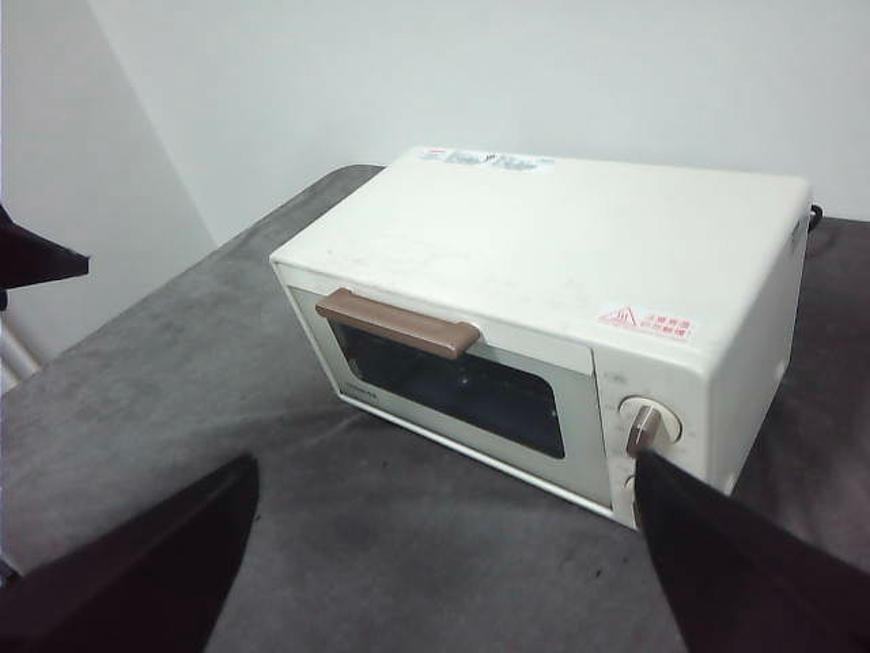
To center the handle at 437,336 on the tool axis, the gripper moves 1 centimeter left and 8 centimeters down.
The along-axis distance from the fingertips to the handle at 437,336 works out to 26 centimeters.
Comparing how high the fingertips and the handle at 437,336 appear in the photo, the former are lower.
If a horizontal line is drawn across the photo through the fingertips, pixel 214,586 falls below it.
